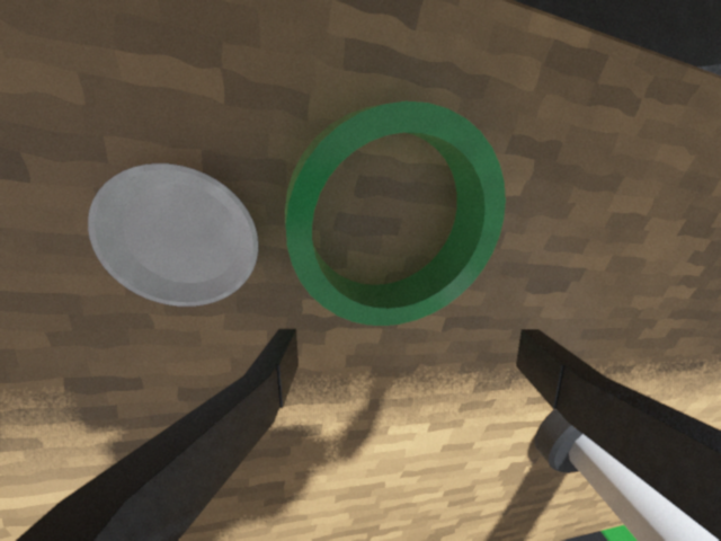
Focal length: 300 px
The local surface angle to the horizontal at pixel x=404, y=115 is 0°.
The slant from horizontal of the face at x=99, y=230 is 57°.
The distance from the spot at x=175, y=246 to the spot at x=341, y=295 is 7.5 cm.
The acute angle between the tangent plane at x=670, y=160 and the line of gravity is 90°.
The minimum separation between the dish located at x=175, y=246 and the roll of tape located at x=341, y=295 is 1.2 cm.
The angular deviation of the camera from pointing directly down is 29°.
